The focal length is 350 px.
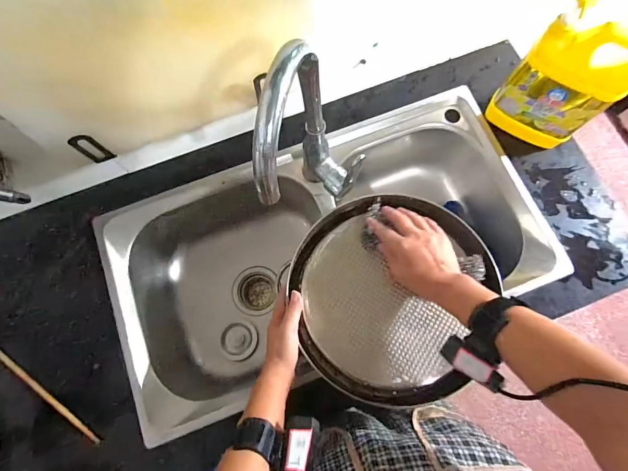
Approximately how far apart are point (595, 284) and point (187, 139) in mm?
744

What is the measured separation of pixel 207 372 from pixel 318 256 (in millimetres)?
378

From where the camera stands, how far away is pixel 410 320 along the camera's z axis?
504mm

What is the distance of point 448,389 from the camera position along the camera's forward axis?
0.463 metres

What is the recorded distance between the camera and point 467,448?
40.4 centimetres

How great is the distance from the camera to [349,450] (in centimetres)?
43.0

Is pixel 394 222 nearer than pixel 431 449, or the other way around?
pixel 431 449

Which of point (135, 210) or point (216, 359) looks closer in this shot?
point (135, 210)

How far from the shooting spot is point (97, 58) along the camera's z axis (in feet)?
1.371

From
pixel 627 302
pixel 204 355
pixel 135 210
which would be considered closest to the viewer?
pixel 135 210

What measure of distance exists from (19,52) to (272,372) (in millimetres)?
462

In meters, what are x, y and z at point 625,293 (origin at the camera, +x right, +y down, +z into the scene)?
(1.136, 0.212, 1.270)

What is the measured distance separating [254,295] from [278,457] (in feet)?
1.584

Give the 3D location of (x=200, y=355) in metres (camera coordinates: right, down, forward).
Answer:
(-0.233, 0.247, 0.717)

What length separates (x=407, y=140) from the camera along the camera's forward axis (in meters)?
0.696

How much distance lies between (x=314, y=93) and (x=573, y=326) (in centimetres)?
130.2

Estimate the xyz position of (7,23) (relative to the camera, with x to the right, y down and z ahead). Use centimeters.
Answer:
(-31.0, -21.4, 35.3)

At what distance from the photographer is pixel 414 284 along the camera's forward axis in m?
0.456

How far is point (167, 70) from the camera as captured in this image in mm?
459

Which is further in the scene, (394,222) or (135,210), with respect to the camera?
(135,210)

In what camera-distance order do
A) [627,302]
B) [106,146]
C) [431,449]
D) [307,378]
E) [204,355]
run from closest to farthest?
[431,449], [106,146], [307,378], [204,355], [627,302]

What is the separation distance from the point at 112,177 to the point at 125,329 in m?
0.286

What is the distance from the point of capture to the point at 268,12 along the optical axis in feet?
1.386
